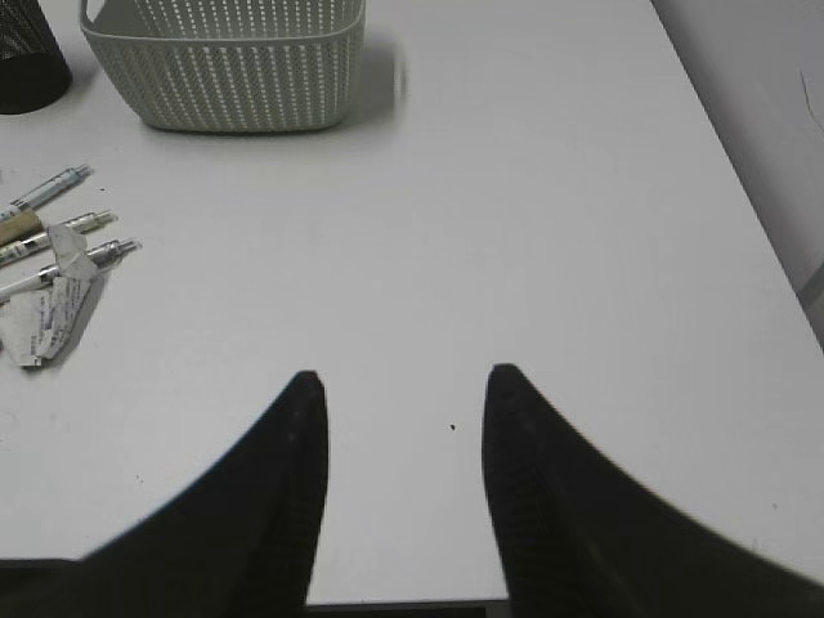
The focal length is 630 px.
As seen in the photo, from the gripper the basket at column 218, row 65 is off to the left.
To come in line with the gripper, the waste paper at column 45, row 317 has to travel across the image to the right.
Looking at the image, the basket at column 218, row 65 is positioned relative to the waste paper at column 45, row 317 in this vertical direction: up.
